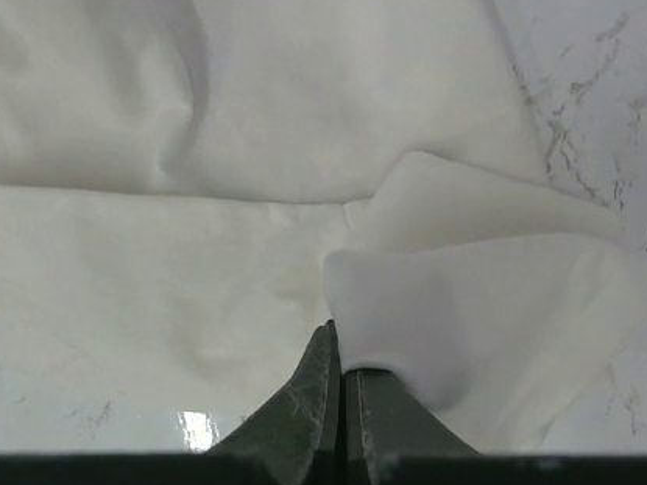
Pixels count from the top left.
The spot at x=560, y=152 has a depth from the camera of 26.2 cm.
The spot at x=646, y=44 has a depth from the camera of 25.7 cm.
The spot at x=300, y=390 has a depth from the camera of 10.2 cm.
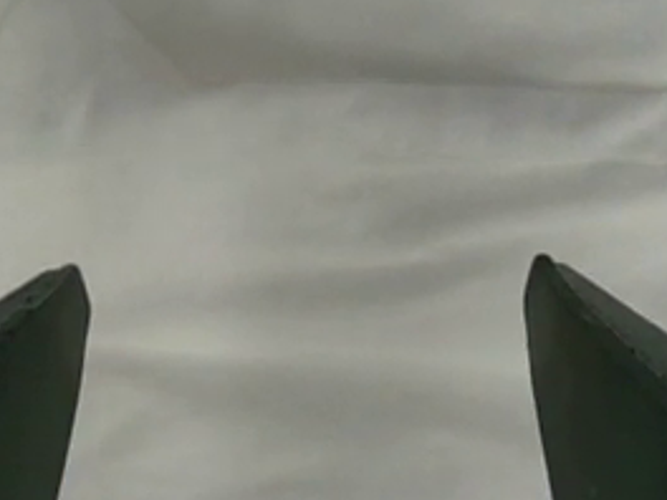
The spot at x=610, y=130 has a depth from the camera of 25.8 cm.
The spot at x=334, y=71 has a depth from the camera of 24.5 cm.
The spot at x=306, y=162 has a depth from the camera of 25.5 cm.
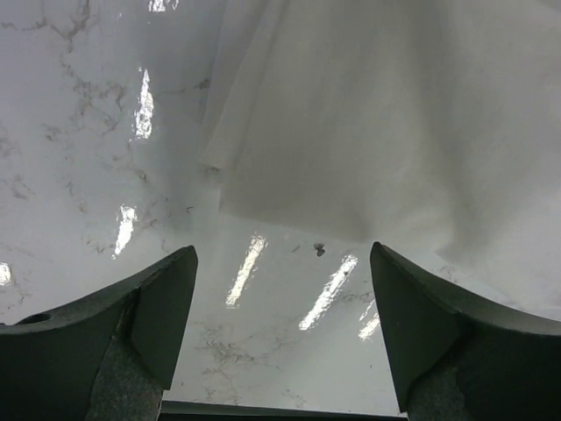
The spot at x=174, y=131 has a depth from the camera of 13.0 cm.
The spot at x=482, y=105 has a depth from the camera of 13.6 cm.
The spot at x=463, y=345 has a depth from the camera of 7.2 cm.
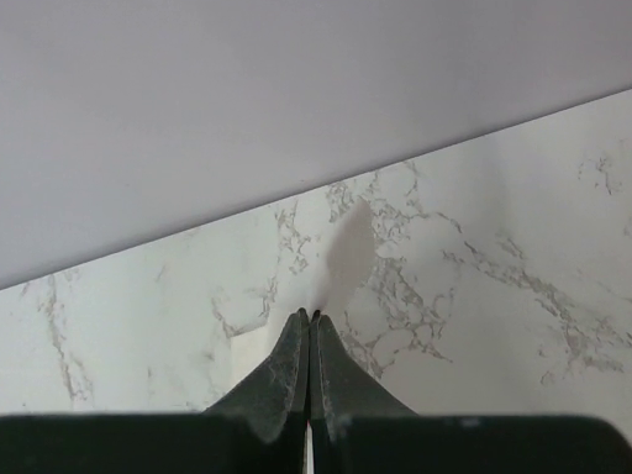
The spot at x=88, y=319 has a depth from the camera of 35.4 cm.
The spot at x=573, y=367 has a depth from the camera of 21.0 cm.
The spot at x=284, y=168 has a depth from the camera of 27.1 cm.
